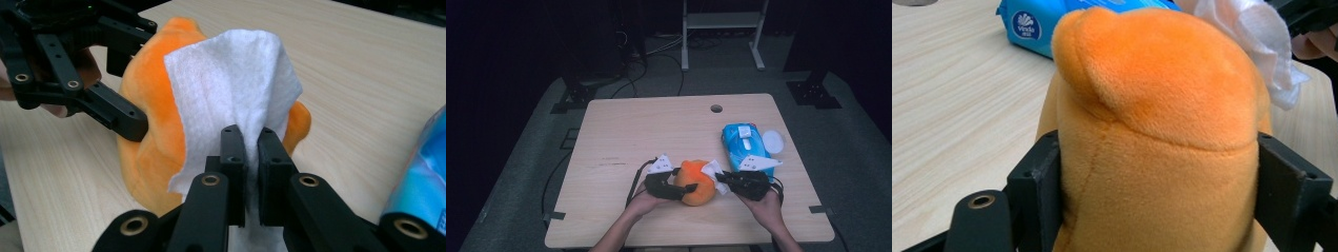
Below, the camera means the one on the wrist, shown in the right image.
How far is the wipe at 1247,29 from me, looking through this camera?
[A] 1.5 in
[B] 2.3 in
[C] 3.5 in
C
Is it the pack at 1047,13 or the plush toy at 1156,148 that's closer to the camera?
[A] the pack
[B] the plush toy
B
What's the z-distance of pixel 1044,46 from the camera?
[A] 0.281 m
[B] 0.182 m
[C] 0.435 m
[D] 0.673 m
A
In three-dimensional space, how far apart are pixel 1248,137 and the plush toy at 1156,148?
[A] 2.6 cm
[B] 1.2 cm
A
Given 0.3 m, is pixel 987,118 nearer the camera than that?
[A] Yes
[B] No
A
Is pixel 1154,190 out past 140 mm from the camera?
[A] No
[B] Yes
A
